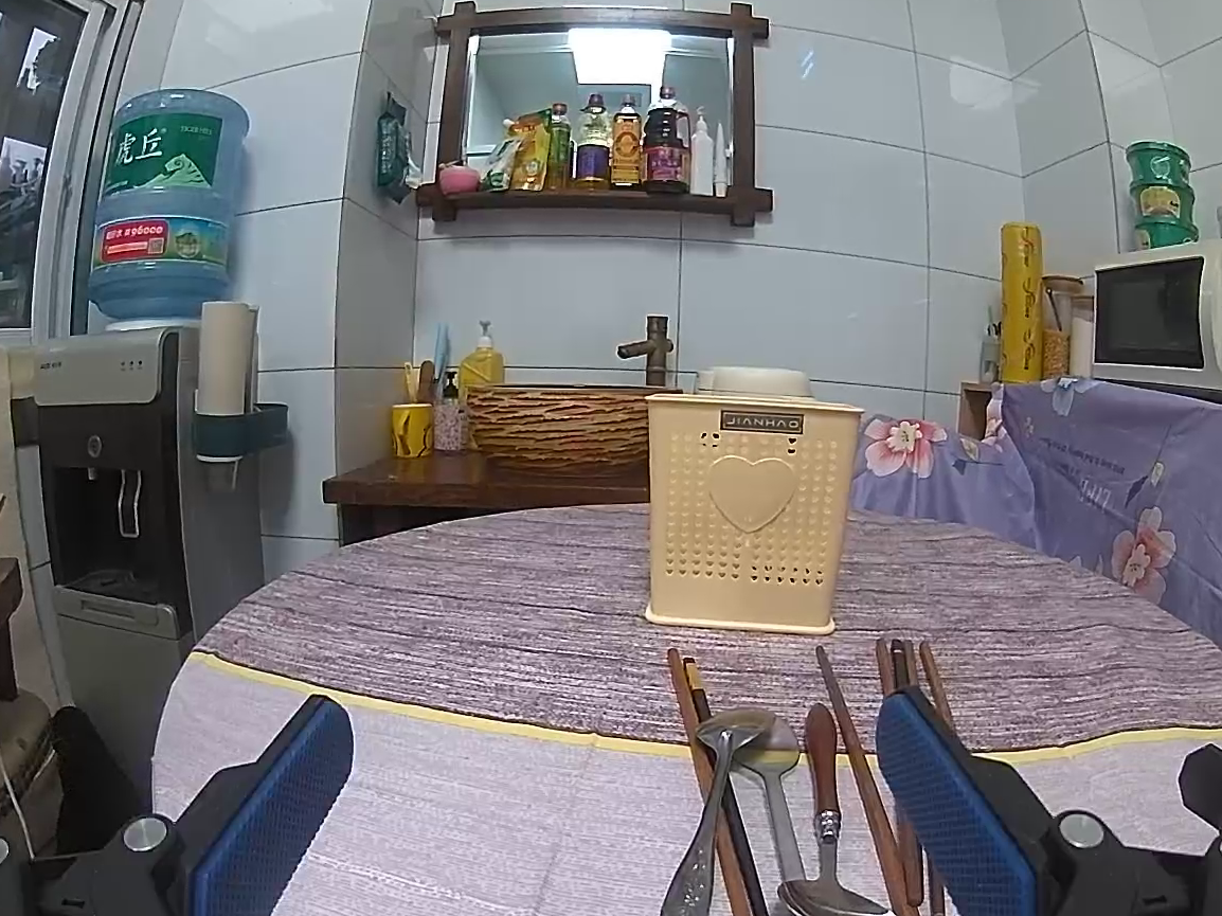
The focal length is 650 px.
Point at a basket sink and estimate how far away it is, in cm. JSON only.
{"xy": [554, 423], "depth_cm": 98.5}
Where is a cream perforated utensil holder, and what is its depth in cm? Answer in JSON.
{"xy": [750, 518], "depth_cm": 41.5}
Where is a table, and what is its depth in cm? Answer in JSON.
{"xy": [453, 857], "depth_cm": 20.9}
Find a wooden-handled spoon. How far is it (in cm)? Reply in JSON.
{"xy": [824, 777], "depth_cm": 25.1}
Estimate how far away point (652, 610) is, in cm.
44.9
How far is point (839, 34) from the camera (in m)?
1.203
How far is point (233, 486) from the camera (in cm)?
89.7
